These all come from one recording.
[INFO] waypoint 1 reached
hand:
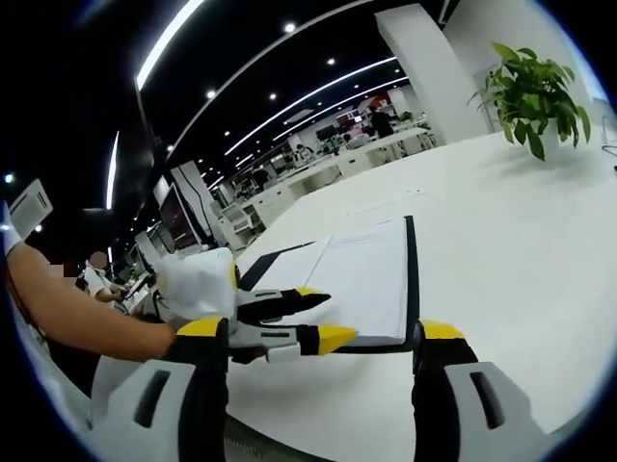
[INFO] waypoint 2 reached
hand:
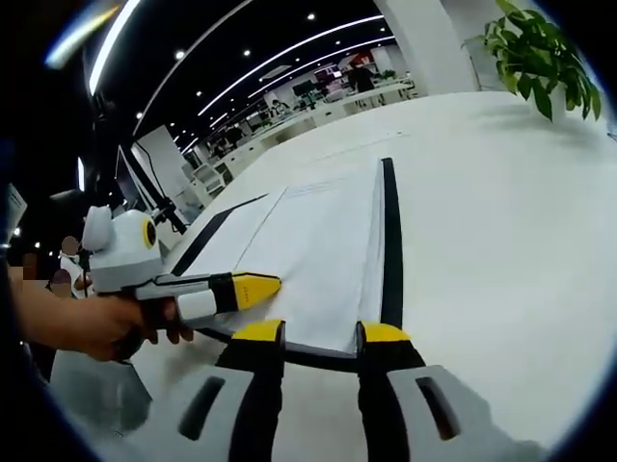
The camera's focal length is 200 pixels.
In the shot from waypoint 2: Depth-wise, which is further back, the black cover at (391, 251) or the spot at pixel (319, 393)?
the black cover at (391, 251)
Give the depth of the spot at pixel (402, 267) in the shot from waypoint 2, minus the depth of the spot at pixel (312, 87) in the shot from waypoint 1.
-156 in
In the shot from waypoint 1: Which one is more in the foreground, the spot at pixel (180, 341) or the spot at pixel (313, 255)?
the spot at pixel (180, 341)
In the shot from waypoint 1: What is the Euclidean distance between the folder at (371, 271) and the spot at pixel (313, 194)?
36 in
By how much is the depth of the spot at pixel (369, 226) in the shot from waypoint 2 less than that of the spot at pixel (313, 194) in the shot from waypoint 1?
39 in
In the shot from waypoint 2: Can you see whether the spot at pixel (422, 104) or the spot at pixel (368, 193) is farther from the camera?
the spot at pixel (422, 104)
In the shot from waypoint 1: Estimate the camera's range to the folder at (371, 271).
12 in
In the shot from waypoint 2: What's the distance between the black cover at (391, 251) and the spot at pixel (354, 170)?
7 in
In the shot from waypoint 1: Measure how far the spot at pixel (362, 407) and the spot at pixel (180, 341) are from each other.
7 in
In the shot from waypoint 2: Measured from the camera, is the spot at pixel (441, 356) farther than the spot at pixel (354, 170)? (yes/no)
no
